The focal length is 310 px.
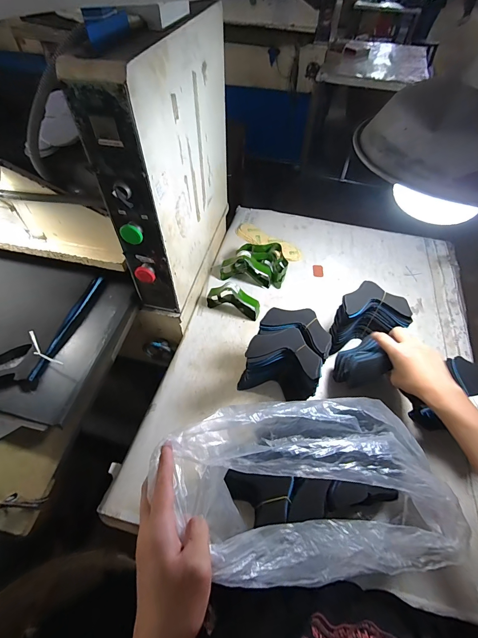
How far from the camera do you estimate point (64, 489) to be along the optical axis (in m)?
1.162

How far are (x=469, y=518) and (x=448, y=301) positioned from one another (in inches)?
21.47

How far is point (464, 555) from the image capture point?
0.430 meters

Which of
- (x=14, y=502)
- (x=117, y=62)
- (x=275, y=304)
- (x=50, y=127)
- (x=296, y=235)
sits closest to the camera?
(x=117, y=62)

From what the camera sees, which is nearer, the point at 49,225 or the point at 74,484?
the point at 49,225

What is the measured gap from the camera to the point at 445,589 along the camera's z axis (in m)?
0.553

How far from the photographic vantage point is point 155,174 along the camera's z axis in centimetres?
47.3

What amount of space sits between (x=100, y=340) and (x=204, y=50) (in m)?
0.611

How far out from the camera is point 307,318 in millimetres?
679

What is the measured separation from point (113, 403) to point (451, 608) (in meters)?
1.031

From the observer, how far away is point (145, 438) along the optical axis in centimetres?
67.9

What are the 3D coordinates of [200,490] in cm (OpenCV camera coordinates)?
(-4.3, 19.2, 36.1)

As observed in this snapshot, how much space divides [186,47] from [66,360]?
1.991 feet

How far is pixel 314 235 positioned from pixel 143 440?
2.725 feet

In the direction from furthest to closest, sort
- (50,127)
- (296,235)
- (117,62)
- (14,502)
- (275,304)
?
(296,235) > (275,304) > (50,127) > (14,502) > (117,62)

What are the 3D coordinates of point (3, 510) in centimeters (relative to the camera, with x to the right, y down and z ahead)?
(-38.1, 30.7, 51.2)

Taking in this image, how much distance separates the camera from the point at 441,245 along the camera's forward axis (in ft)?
3.412

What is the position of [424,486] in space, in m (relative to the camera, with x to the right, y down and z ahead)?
(0.225, 0.201, 0.392)

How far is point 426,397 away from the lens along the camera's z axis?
50.3 cm

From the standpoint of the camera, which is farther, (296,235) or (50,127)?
(296,235)

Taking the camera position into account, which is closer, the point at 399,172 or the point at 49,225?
the point at 399,172

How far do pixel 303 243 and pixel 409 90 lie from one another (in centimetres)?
65.6

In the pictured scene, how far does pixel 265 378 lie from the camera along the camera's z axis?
690 mm
